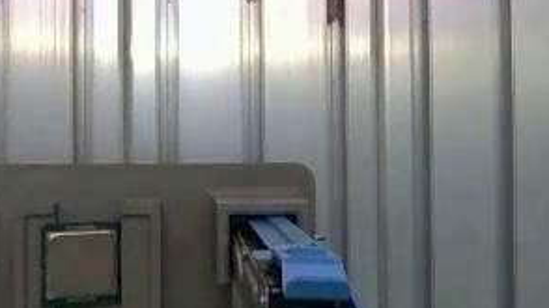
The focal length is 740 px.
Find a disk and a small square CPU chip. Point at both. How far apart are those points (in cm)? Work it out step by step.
Disk: pixel (305, 307), depth ≈ 19.2 cm
Small square CPU chip: pixel (81, 264), depth ≈ 32.9 cm
Gap in the image plane ≈ 8.0 cm
Depth gap = 32.9 - 19.2 = 13.7 cm
Straight-line distance = √(gap in the image plane² + depth gap²) = √(8.0² + 13.7²) = 15.9 cm
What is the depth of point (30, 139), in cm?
34.8
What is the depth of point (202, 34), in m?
0.352
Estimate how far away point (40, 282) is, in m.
0.329
